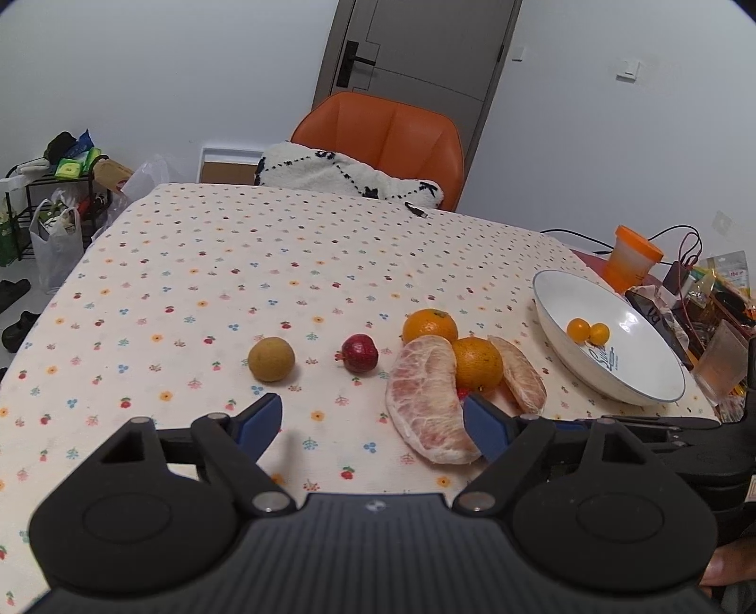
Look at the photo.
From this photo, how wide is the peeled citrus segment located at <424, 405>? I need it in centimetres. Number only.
3.9
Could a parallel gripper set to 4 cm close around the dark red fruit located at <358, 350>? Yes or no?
Yes.
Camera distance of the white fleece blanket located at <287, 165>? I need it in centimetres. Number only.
78.9
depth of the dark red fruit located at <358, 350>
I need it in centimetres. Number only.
21.8
